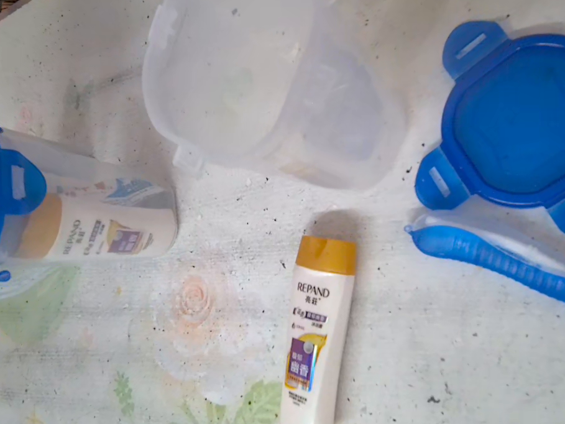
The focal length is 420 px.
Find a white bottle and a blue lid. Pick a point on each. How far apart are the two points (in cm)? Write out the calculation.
White bottle: pixel (322, 285), depth ≈ 25.8 cm
Blue lid: pixel (538, 106), depth ≈ 22.4 cm
Difference across the image ≈ 14.7 cm
Depth difference = 25.8 − 22.4 = 3.4 cm
Straight-line distance = √(difference across the image² + depth difference²) = √(14.7² + 3.4²) = 15.1 cm
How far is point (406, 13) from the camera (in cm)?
26.7
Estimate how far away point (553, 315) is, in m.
0.221
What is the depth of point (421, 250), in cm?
24.6
